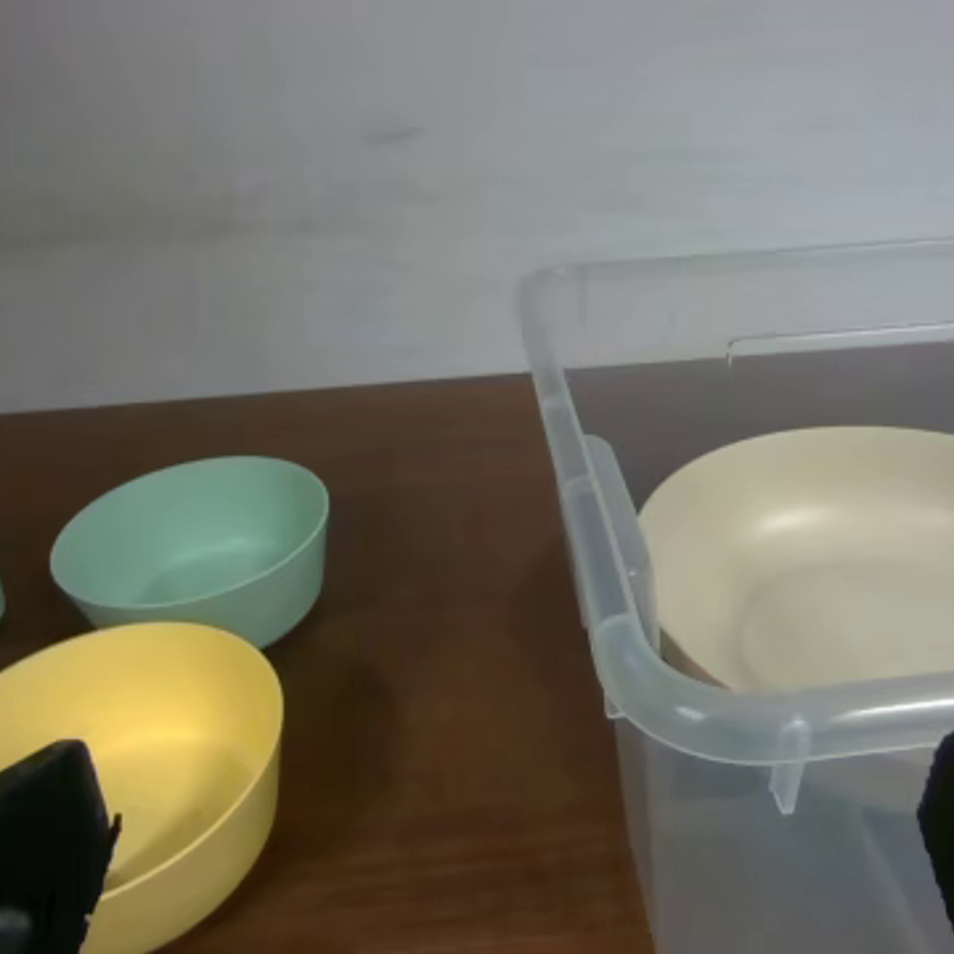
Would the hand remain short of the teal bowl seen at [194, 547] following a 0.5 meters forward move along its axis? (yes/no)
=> No
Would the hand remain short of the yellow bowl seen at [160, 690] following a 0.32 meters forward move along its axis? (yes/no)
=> No
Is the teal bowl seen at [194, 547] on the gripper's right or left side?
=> Left, I think.
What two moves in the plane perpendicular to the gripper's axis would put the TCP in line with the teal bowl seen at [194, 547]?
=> To center the teal bowl seen at [194, 547] on the tool axis, the gripper moves 16.3 centimeters to the left and 14.5 centimeters down.
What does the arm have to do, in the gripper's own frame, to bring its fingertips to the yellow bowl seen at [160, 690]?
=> The gripper should go 13.5 centimeters to the left, 13.7 centimeters down and 17.9 centimeters forward.
